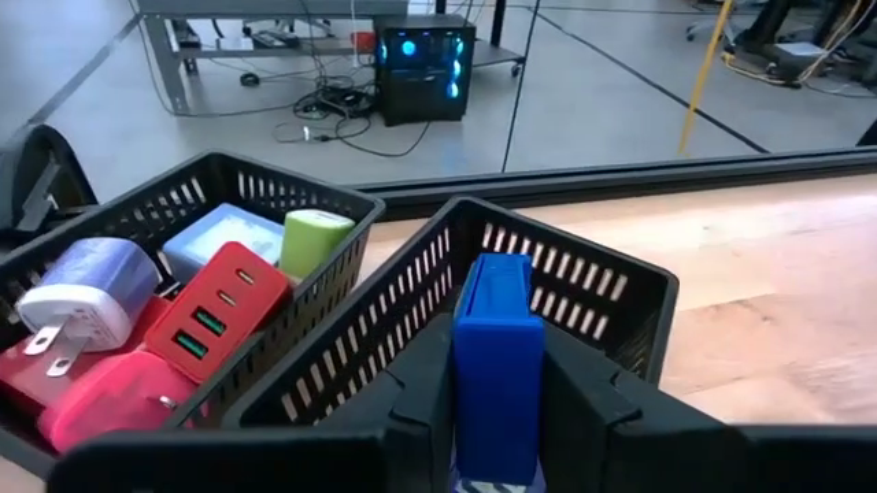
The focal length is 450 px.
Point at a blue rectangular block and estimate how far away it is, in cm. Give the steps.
Position in the image: (498, 330)
Endpoints: (455, 369), (540, 369)
Span in pixels = 540 - 455 = 85 px
Real span ≈ 1.6 cm
Distance from the camera = focal length × real span / span in pixels = 450 × 1.6 / 85 = 8.5 cm
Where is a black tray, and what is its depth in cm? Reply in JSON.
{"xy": [217, 178], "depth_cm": 24.6}
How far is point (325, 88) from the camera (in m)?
2.471
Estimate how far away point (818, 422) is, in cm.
20.7
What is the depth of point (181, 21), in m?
2.361
